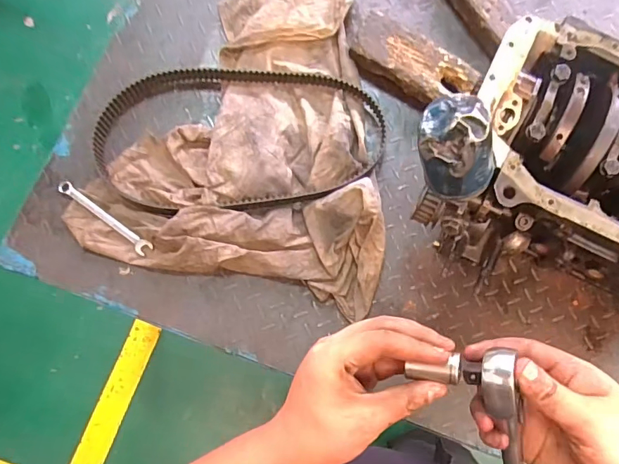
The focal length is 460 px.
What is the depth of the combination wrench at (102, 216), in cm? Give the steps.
Edges: (59, 184), (146, 250)
Actual span across the view: about 17.9 cm
Span in pixels = sqrt((146 - 59)^2 + (250 - 184)^2) = 109 px
Distance from the camera = focal length * actual span / span in pixels = 460 * 17.9 / 109 = 75.5 cm
